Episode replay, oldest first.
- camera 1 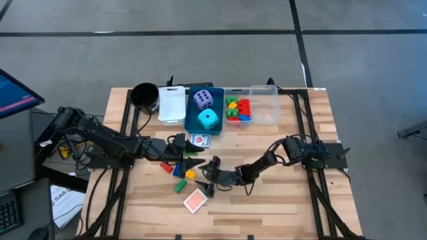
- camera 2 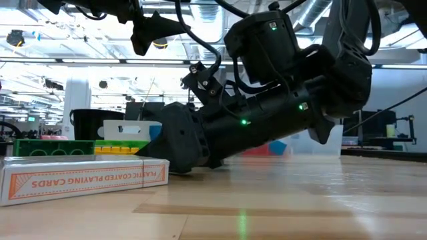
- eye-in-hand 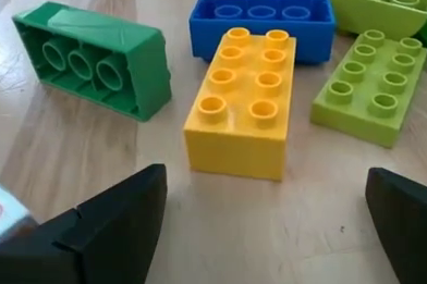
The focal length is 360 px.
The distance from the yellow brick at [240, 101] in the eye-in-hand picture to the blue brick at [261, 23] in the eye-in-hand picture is 5.0cm.
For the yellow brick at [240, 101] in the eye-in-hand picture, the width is 3.0cm.
